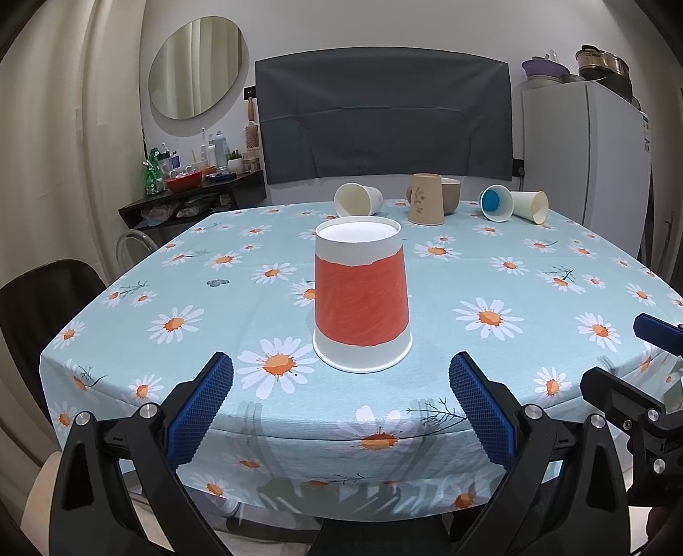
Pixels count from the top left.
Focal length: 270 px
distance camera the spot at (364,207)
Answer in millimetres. 463 millimetres.
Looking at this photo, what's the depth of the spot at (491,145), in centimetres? 99.6 centimetres.
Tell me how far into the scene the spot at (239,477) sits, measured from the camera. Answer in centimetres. 16.3 centimetres.
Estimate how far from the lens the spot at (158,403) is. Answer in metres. 0.145 metres.
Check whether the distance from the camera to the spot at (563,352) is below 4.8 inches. Nope.
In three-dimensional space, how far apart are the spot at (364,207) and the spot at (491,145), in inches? 38.4 inches.
